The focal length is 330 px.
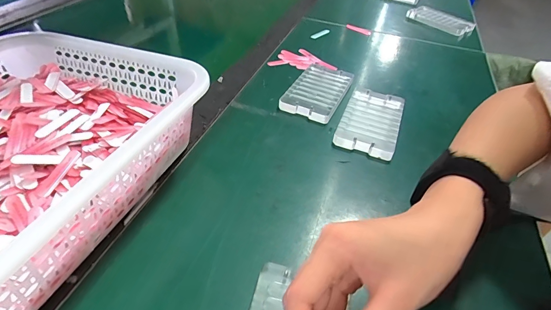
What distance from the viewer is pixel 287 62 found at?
511 millimetres

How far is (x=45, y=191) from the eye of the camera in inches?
10.45

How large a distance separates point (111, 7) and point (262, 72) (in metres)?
1.411

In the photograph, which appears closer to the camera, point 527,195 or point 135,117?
point 527,195

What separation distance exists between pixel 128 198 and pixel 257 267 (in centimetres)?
12.0

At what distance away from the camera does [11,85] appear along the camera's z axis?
1.166ft

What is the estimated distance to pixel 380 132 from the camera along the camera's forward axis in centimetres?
38.2

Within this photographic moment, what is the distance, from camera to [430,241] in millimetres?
173

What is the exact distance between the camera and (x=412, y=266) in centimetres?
16.6

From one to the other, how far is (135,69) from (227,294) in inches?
9.81

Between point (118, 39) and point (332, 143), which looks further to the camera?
point (118, 39)

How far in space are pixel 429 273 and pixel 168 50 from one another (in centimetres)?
192.8

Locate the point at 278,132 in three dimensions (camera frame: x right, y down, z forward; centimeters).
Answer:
(0.3, -2.7, 39.2)

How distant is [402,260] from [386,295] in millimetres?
19

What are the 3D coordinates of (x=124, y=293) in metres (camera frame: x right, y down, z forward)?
(-0.109, 0.100, 0.238)

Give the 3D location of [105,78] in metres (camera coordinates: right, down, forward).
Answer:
(-0.192, -0.087, 0.372)

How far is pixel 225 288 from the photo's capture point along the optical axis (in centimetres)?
24.9

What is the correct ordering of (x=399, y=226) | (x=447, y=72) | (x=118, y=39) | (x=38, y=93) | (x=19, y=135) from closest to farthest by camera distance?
(x=399, y=226)
(x=19, y=135)
(x=38, y=93)
(x=447, y=72)
(x=118, y=39)

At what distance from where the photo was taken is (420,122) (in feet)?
1.311

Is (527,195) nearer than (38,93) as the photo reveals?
Yes

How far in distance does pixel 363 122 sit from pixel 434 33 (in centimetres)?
31.1

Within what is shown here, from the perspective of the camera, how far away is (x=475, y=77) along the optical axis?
1.547 ft

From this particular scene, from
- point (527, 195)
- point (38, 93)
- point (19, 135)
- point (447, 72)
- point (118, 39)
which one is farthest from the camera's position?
point (118, 39)
